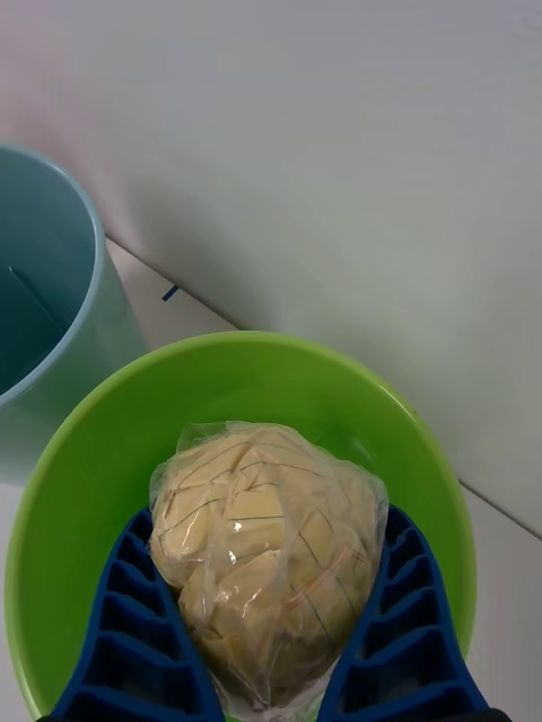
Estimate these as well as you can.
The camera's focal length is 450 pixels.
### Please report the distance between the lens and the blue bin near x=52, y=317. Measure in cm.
37.6 cm

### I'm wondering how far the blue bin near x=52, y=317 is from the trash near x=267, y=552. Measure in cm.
34.4 cm

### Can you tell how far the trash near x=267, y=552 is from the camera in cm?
9.4 cm

